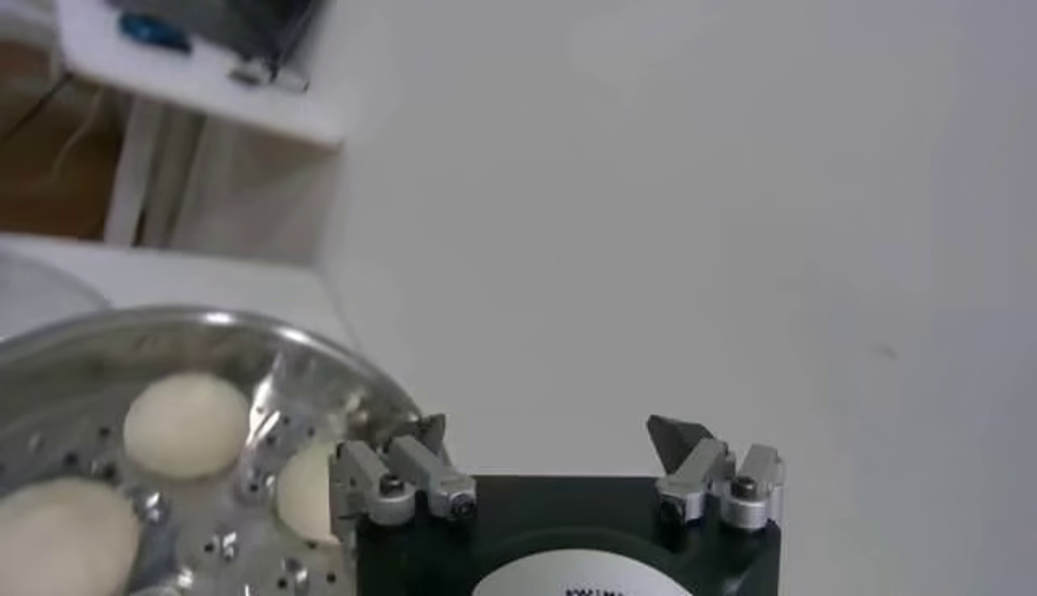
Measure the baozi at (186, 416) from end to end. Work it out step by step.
Physical size ≈ 7.5 cm
Edge pixels: (186, 373), (186, 480)
Size in the image = 480 - 373 = 107 px
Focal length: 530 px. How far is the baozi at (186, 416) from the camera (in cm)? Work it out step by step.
Distance from the camera = focal length · physical size / size in the image = 530 · 7.5 / 107 = 37.1 cm
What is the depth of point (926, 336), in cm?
32.4
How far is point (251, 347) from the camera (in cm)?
42.5
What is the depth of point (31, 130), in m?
1.35
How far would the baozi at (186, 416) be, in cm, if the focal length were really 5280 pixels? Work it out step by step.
Distance from the camera = focal length · physical size / size in the image = 5280 · 7.5 / 107 = 370.1 cm
